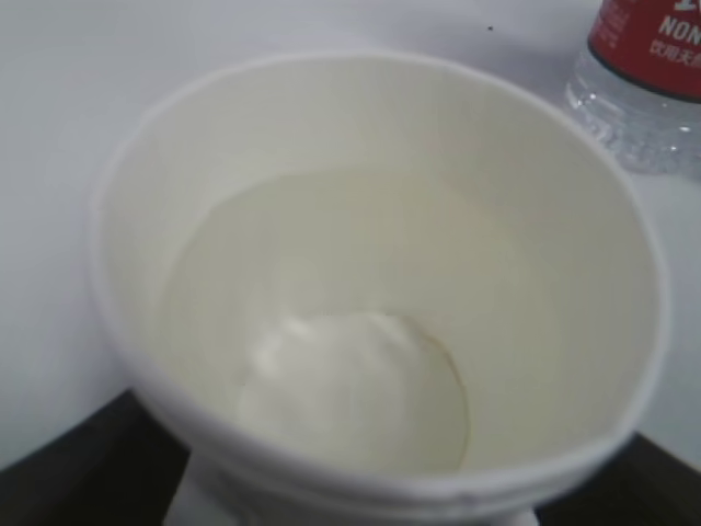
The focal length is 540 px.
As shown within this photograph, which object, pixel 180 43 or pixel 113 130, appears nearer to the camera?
pixel 113 130

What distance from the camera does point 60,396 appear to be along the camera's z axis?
13.5 centimetres

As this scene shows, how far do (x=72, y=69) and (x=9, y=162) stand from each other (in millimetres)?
61

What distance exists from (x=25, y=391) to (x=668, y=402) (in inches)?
6.47

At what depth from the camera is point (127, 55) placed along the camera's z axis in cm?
24.0

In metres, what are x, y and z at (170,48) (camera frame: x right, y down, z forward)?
(-0.082, -0.089, 0.246)

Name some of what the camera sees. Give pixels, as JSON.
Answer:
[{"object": "cup", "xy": [378, 285]}]

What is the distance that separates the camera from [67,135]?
0.20m

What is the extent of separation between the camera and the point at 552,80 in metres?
0.24

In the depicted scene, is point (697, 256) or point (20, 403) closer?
point (20, 403)

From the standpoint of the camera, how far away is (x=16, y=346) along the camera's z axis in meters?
0.14

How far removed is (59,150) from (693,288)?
8.56 inches

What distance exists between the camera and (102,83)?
0.737ft

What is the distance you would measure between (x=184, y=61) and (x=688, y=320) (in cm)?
21.6

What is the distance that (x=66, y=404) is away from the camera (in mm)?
134

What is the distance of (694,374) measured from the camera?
0.485 feet

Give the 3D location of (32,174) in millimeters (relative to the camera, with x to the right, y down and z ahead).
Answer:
(-109, -24, 187)

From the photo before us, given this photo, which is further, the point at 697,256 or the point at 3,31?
the point at 3,31
